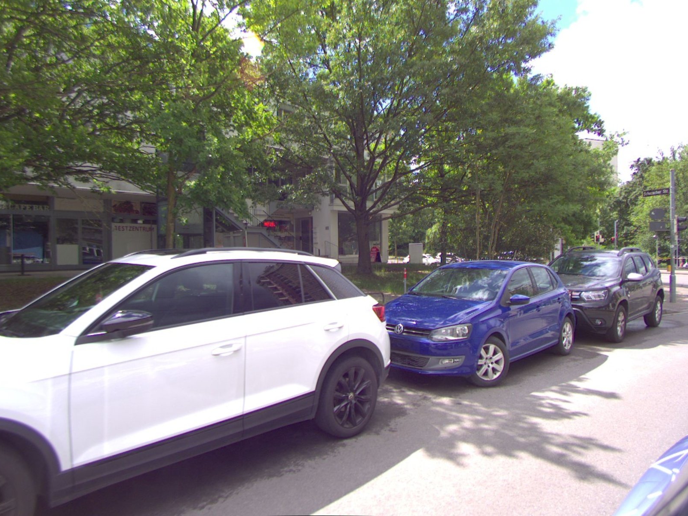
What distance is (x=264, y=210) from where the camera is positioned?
24962 millimetres

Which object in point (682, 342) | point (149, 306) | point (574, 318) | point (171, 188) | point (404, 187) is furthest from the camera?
point (404, 187)

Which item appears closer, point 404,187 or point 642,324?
point 642,324

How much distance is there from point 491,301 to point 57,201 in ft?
65.2

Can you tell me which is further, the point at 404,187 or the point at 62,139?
the point at 404,187

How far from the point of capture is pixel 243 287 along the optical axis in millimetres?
2969

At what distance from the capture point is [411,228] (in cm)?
5782

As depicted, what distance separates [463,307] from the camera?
519 cm

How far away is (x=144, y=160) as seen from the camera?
10755mm

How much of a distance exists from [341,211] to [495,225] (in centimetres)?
1817

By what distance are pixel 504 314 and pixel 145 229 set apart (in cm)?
1995

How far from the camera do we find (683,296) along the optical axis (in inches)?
600

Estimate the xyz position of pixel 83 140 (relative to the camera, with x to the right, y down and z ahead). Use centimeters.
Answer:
(-486, -211, 769)

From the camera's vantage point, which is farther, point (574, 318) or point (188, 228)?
point (188, 228)

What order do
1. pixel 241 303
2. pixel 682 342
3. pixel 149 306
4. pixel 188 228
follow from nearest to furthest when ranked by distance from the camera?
pixel 149 306, pixel 241 303, pixel 682 342, pixel 188 228

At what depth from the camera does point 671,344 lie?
7.56m

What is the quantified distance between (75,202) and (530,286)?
1982cm

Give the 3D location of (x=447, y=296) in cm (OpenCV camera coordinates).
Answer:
(132, 47, 553)

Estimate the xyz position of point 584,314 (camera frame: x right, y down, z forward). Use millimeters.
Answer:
(3874, 871, 7115)

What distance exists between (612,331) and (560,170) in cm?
567

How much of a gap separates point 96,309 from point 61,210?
1846cm

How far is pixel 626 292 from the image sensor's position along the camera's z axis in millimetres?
7893

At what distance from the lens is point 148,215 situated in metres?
21.2
